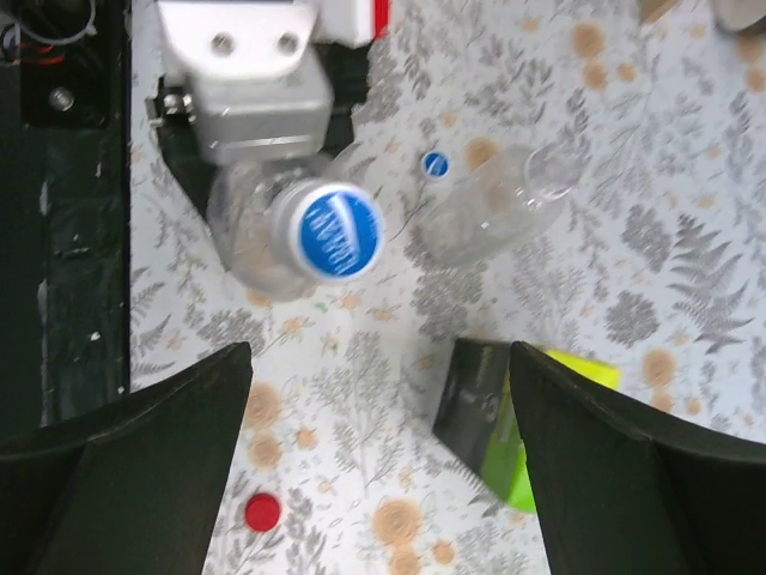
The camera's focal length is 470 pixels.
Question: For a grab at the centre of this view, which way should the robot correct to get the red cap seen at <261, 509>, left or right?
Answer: Left.

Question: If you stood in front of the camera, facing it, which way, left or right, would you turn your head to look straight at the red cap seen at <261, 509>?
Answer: Right.

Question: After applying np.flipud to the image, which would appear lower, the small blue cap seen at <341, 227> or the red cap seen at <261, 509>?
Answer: The small blue cap.

